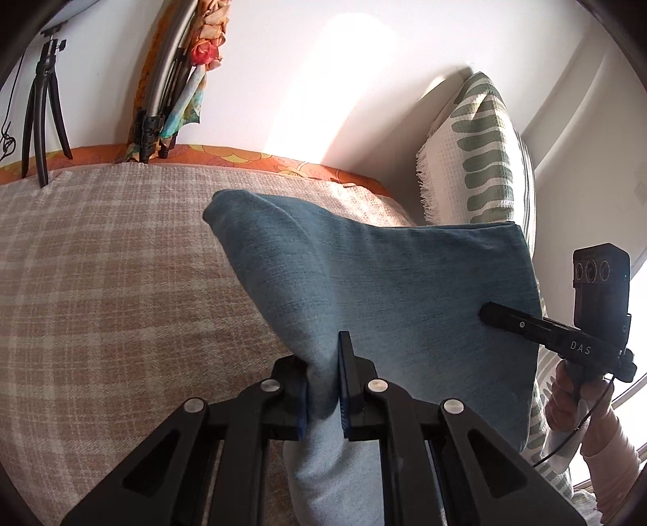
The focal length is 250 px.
<question>From where the camera stands, is pixel [147, 170] or pixel [212, 342] closer?</question>
<answer>pixel [212, 342]</answer>
<question>Range to pixel [383, 300]? [mm]</question>
<answer>162</answer>
<question>Can you tell me whether pixel [294, 186] or pixel [522, 272] is closer to the camera?</question>
<answer>pixel [522, 272]</answer>
<question>Is the camera closer to pixel [248, 273] than to pixel [354, 323]? Return a boolean.</question>
<answer>true</answer>
<question>how far away is pixel [383, 300] from pixel [522, 272]
[mm]</question>
<answer>142</answer>
